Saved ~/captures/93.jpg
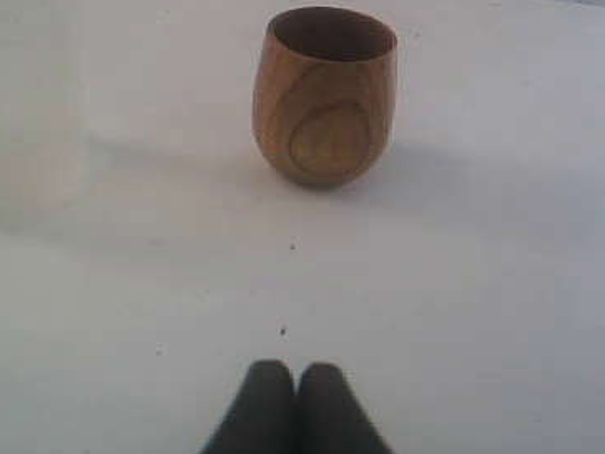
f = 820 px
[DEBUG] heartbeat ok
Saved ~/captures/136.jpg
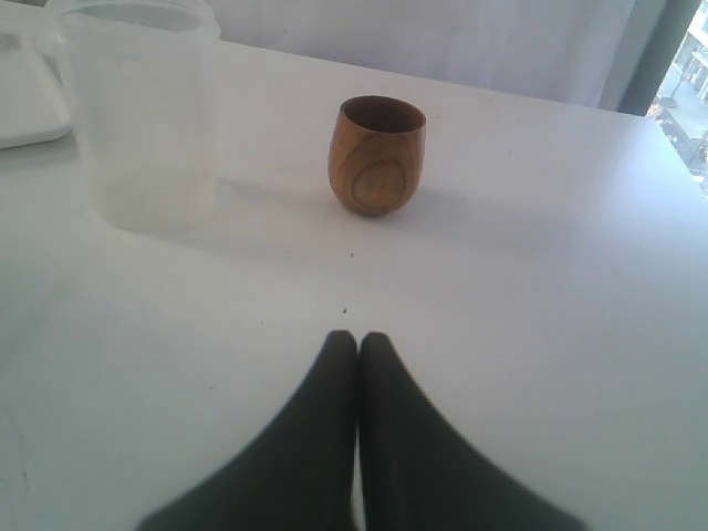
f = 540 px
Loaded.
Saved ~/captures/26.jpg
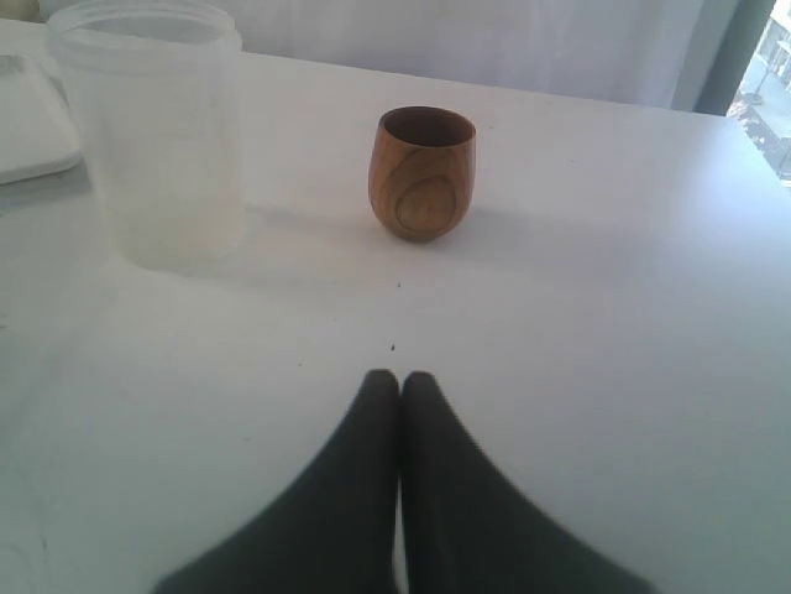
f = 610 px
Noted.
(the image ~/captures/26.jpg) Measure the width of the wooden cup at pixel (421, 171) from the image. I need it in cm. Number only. 7
